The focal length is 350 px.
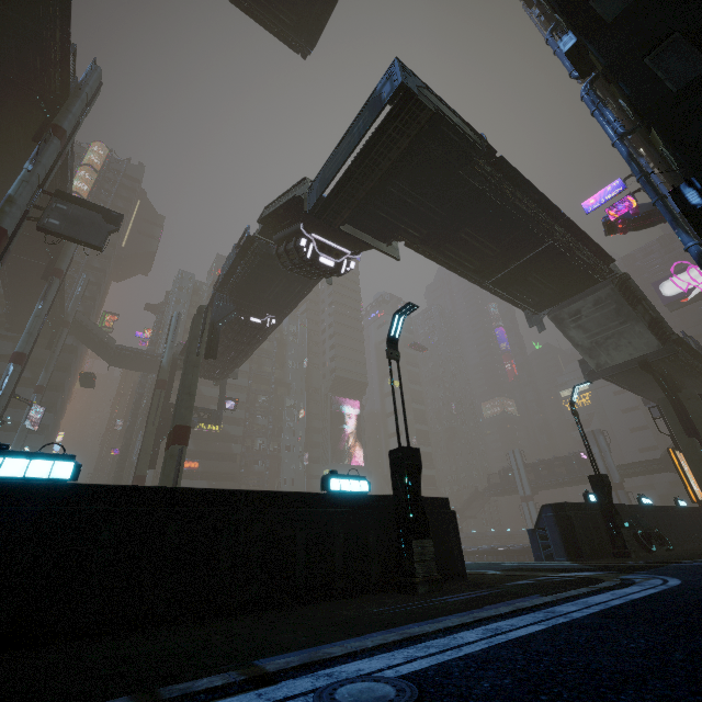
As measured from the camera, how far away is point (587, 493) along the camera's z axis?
14.9m

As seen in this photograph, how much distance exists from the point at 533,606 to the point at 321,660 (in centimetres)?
372

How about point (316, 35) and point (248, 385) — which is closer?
point (316, 35)

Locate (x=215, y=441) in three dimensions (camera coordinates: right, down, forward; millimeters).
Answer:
(-21926, 14647, 56812)

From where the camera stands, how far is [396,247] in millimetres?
18359

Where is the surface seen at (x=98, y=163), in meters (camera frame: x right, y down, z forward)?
(-48.85, -36.13, 67.81)

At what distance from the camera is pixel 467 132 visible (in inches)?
519

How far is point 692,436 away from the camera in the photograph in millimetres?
23031

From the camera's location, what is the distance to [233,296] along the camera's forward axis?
83.3 feet

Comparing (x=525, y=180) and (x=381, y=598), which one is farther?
(x=525, y=180)

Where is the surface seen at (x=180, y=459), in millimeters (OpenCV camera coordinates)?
(-8557, 5420, 17609)

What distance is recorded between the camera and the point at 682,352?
24297mm

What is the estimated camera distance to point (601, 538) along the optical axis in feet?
45.1

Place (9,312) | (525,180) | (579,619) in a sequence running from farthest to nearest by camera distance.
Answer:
(9,312) → (525,180) → (579,619)

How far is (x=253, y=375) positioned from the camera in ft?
227

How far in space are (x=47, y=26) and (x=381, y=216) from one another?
24215 mm

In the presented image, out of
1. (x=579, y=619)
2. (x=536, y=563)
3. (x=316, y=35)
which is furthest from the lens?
(x=316, y=35)

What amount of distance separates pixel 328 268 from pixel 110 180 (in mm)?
73392

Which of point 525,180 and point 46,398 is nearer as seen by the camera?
point 525,180

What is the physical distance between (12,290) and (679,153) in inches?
2265

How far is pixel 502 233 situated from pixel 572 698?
59.6 ft

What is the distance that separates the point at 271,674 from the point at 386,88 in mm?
14509

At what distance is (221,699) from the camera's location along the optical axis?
2.67 meters
